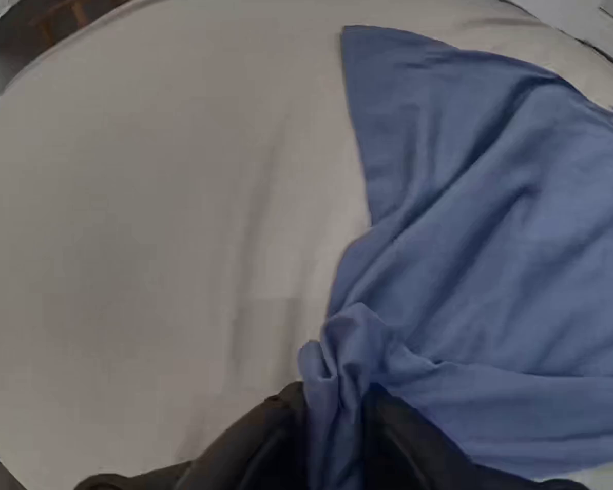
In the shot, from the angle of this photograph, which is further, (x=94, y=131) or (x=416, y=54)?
(x=416, y=54)

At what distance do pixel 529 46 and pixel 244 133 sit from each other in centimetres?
55.0

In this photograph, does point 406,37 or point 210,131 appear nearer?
point 210,131

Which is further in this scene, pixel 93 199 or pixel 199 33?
pixel 199 33

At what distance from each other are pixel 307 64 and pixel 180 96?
0.106 meters

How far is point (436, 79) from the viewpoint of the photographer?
222mm

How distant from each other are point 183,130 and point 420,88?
19.1cm

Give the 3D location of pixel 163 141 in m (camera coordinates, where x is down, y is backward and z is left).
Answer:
(-0.068, -0.170, 0.095)

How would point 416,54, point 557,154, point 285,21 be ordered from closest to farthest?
point 557,154
point 416,54
point 285,21

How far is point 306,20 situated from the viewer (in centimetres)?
28.5

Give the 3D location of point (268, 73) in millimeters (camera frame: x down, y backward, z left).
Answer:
(-138, -210, 33)

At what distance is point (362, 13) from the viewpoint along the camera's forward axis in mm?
311

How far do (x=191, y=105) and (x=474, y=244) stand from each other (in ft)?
0.719

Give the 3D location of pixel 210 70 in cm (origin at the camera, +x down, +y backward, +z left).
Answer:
(-15.1, -21.8, 8.6)

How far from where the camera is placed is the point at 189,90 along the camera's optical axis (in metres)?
0.201

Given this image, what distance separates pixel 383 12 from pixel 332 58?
0.704ft

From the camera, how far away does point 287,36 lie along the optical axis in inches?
10.04

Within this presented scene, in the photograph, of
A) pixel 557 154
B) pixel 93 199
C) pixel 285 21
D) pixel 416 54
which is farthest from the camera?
pixel 285 21

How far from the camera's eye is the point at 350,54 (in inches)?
9.17

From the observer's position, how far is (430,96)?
0.694 feet

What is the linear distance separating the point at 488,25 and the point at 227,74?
0.501 m

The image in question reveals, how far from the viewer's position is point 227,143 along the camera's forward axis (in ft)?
0.550

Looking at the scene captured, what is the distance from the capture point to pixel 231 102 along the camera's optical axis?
0.188 meters
